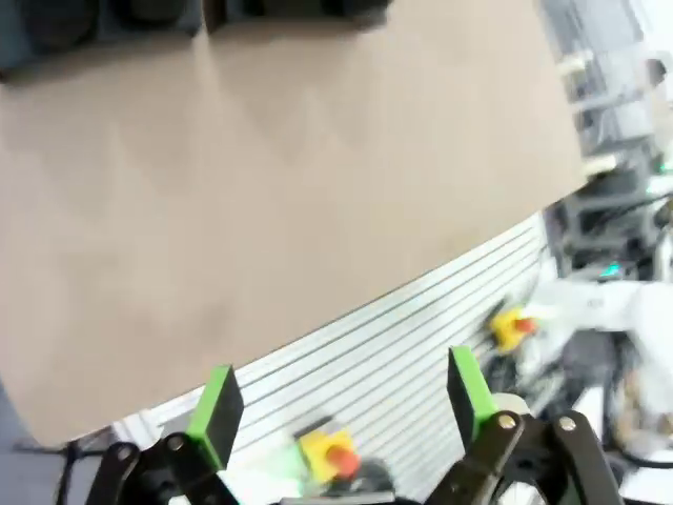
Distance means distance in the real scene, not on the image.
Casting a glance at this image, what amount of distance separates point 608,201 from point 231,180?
8.389ft

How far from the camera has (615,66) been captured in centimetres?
273.9

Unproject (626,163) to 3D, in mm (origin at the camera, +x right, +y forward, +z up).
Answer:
(2159, 2244, 724)

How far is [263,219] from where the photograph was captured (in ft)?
1.35

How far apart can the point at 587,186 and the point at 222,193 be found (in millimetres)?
2779

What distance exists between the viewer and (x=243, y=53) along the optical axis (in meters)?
0.39

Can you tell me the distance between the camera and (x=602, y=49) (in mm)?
2760

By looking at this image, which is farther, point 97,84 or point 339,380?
point 339,380

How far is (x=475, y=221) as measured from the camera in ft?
1.96

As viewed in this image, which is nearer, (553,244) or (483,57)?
(483,57)

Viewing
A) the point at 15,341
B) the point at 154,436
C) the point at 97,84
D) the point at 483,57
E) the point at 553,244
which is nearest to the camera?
the point at 15,341

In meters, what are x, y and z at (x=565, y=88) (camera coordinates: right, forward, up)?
(0.592, 0.812, 0.449)

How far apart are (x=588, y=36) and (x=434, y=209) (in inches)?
154.59

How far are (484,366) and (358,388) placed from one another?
356 mm

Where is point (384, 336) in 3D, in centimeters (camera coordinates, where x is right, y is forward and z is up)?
(7.9, 67.1, -13.7)

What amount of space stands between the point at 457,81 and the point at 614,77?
368.2cm

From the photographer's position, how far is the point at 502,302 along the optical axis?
0.85 m

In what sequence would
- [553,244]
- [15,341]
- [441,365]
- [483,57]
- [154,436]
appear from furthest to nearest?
[553,244] → [441,365] → [483,57] → [154,436] → [15,341]

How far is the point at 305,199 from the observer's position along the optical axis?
0.44 m

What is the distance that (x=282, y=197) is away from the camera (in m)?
0.42

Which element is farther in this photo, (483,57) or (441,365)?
(441,365)

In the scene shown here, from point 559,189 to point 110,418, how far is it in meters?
0.92

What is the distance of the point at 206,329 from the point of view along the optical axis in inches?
14.83
